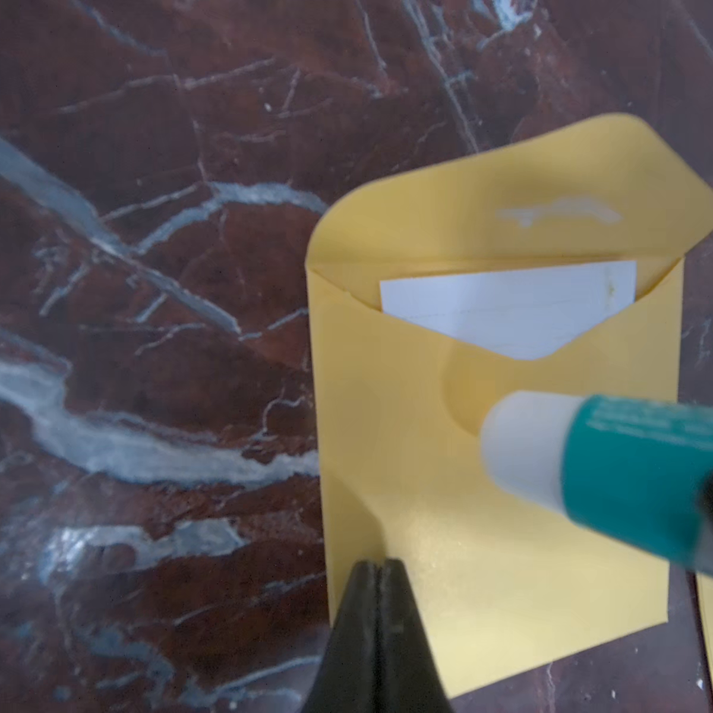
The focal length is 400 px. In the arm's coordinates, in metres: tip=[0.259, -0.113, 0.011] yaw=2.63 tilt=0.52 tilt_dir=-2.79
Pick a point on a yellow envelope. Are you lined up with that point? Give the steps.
Yellow envelope: at (489, 555)
Spot straight below the gripper: (372, 571)
Gap right in the image ≈ 0.032 m
Gap up in the image ≈ -0.002 m
Image right, in the arm's axes = (cos(yaw), sin(yaw)) = (cos(2.63), sin(2.63)) = (-0.872, 0.490)
Image up, in the arm's axes = (-sin(yaw), cos(yaw)) = (-0.490, -0.872)
Move = gap right · image right + gap up · image up = 0.032 · (-0.872, 0.490) + (-0.002) · (-0.490, -0.872) = (-0.027, 0.017) m
Goal = tip + move = (0.259, -0.113) + (-0.027, 0.017) = (0.232, -0.096) m
Distance to move = √((-0.027)² + 0.017²) = 0.032 m
Lined up (within 0.02 m)? 0.032 ≥ 0.02, so no
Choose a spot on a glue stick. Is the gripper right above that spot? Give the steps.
Glue stick: at (633, 469)
Spot straight below the gripper: (372, 571)
Gap right in the image ≈ 0.024 m
Gap up in the image ≈ 0.037 m
Image right, in the arm's axes = (cos(yaw), sin(yaw)) = (cos(2.63), sin(2.63)) = (-0.872, 0.490)
Image up, in the arm's axes = (-sin(yaw), cos(yaw)) = (-0.490, -0.872)
Move = gap right · image right + gap up · image up = 0.024 · (-0.872, 0.490) + 0.037 · (-0.490, -0.872) = (-0.039, -0.021) m
Goal = tip + move = (0.259, -0.113) + (-0.039, -0.021) = (0.220, -0.134) m
Distance to move = √((-0.039)² + (-0.021)²) = 0.044 m
Lined up (within 0.02 m)? 0.044 ≥ 0.02, so no
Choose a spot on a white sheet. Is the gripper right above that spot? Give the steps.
White sheet: at (507, 307)
Spot straight below the gripper: (372, 571)
Gap right in the image ≈ 0.036 m
Gap up in the image ≈ 0.061 m
Image right, in the arm's axes = (cos(yaw), sin(yaw)) = (cos(2.63), sin(2.63)) = (-0.872, 0.490)
Image up, in the arm's axes = (-sin(yaw), cos(yaw)) = (-0.490, -0.872)
Move = gap right · image right + gap up · image up = 0.036 · (-0.872, 0.490) + 0.061 · (-0.490, -0.872) = (-0.061, -0.036) m
Goal = tip + move = (0.259, -0.113) + (-0.061, -0.036) = (0.198, -0.149) m
Distance to move = √((-0.061)² + (-0.036)²) = 0.071 m
Lined up (within 0.02 m)? 0.071 ≥ 0.02, so no
